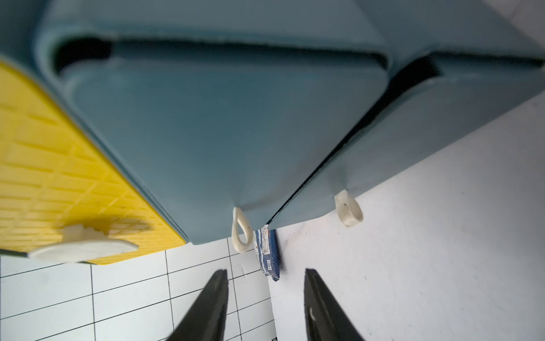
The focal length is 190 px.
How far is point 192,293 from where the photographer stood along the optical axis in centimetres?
52.2

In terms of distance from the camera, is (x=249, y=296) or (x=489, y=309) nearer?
(x=489, y=309)

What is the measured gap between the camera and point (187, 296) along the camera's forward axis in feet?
1.70

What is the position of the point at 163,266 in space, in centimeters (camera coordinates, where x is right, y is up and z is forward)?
(-27.2, -23.8, 51.0)

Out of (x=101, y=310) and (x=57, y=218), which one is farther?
(x=101, y=310)

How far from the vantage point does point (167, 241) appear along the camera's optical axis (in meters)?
0.15

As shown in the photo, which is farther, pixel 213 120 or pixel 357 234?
pixel 357 234

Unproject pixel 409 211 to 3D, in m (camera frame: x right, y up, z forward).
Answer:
(0.099, -0.026, 0.131)

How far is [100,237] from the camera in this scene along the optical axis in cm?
9.5

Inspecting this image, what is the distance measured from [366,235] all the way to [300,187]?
0.328ft

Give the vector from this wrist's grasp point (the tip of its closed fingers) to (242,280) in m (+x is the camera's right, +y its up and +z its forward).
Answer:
(-0.070, -0.254, 0.472)

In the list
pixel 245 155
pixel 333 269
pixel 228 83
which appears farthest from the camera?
pixel 333 269

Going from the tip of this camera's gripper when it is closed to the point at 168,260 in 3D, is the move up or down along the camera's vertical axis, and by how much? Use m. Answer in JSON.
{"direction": "down", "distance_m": 0.176}

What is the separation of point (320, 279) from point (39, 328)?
27.02 inches

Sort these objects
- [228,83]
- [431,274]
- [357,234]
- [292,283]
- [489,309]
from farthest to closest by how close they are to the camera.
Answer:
[292,283] → [357,234] → [431,274] → [489,309] → [228,83]

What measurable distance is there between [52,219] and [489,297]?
20.3 centimetres

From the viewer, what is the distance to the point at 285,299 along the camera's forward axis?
0.42 metres

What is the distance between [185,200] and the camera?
8.5 cm

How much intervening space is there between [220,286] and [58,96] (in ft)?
0.24

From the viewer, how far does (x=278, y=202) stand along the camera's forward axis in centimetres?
12.6

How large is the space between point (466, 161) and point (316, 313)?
10.4 centimetres

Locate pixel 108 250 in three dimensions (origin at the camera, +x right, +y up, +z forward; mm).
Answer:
(-83, -39, 100)

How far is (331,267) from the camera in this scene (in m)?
0.23

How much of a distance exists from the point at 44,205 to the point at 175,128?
0.196 feet

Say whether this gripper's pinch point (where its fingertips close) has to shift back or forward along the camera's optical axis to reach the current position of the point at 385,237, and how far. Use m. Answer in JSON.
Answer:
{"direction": "forward", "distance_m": 0.056}

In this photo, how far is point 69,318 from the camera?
43.8 cm

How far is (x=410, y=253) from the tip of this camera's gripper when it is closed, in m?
0.11
